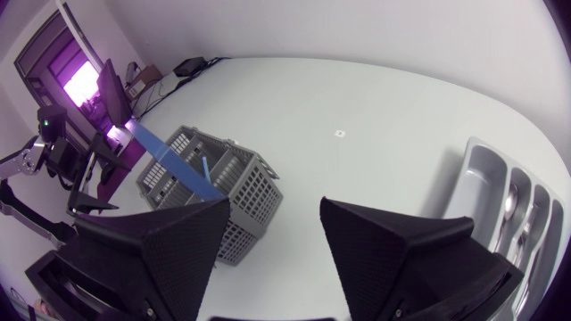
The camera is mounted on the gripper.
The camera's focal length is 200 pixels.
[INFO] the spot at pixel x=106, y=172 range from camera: 63 cm.
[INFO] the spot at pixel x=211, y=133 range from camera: 53 cm.
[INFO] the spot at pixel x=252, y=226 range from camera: 26 cm.
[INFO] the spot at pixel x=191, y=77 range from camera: 93 cm.
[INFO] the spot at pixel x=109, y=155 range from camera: 25 cm.
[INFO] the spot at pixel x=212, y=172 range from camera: 26 cm.
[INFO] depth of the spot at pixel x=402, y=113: 34 cm.
